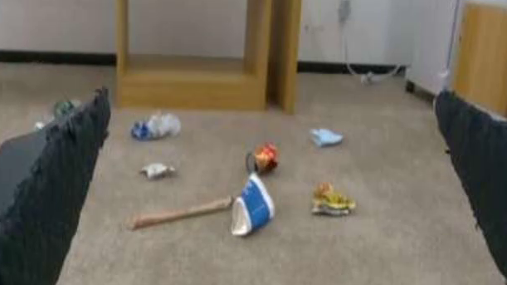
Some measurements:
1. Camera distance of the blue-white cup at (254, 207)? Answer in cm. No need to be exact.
90cm
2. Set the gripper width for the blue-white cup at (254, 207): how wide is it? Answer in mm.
95mm
